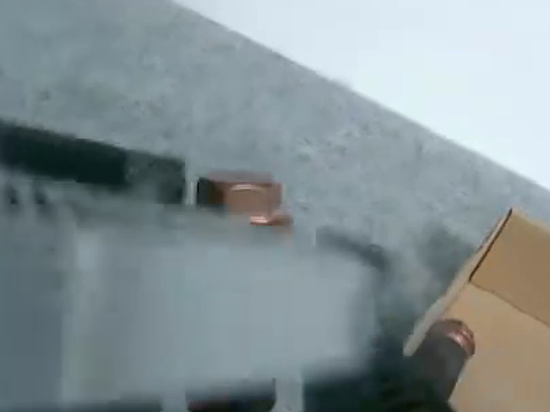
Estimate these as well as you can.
Query: How far does the surface at (470, 365) lie from the point of view of this shot? (in cm)
Result: About 29.1 cm
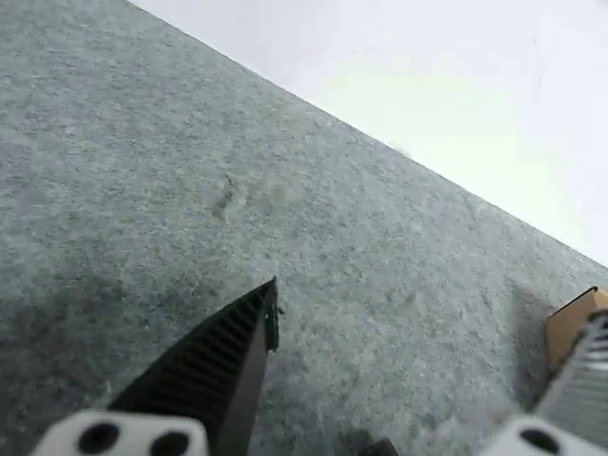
Query: How far does the surface at (139, 402) lie from the point of view of this shot? (in cm)
Result: About 8.2 cm
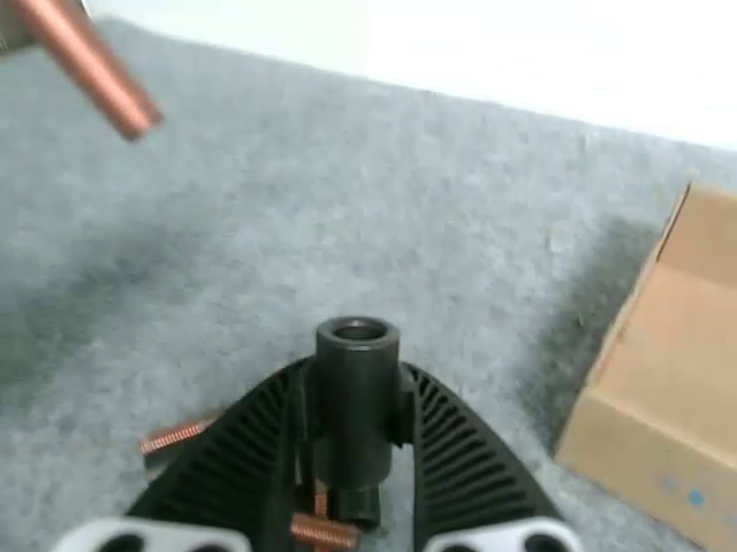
Query: How far does the black sleeve at (355, 427) lie from the point of view of this shot? (in cm)
Result: About 11.5 cm
